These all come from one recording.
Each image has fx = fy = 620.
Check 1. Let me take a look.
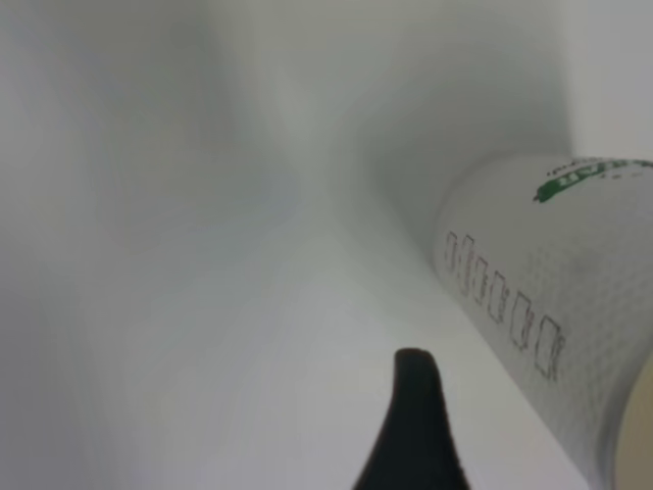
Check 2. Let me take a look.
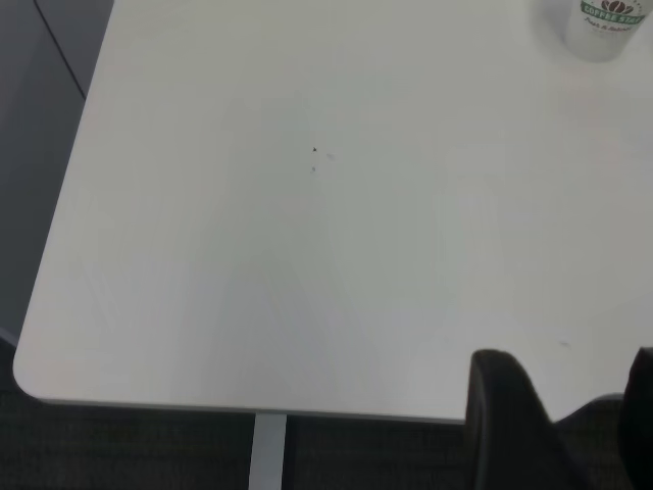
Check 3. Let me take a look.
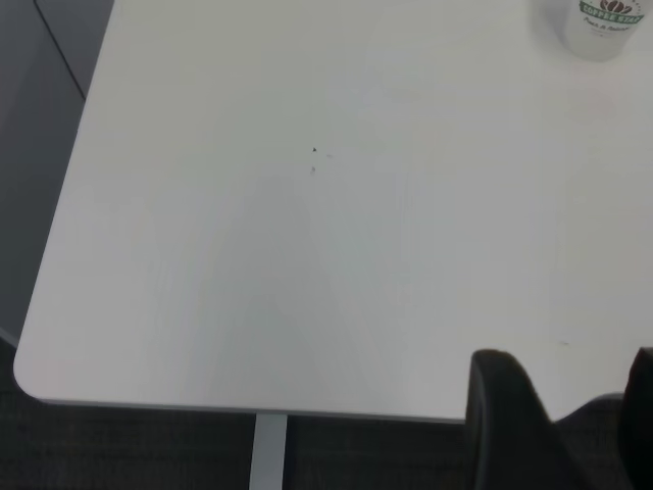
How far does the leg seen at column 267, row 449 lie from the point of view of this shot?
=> 1249 millimetres, roughly.
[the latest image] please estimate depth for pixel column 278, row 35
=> I'd estimate 630 millimetres.
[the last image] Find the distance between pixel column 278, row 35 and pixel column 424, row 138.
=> It comes to 188 millimetres.
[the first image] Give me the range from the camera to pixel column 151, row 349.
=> I'd say 232 millimetres.
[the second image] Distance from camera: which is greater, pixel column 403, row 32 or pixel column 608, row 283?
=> pixel column 403, row 32
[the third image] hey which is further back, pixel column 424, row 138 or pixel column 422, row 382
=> It's pixel column 424, row 138.
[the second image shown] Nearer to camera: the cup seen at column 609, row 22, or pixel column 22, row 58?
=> Going with the cup seen at column 609, row 22.
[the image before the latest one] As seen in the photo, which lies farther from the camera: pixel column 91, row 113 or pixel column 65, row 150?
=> The more distant is pixel column 65, row 150.
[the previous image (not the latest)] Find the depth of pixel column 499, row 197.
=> 544 millimetres.
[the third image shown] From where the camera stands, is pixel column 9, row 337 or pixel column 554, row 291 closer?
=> That's pixel column 554, row 291.
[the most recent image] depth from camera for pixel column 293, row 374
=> 477 millimetres or so.
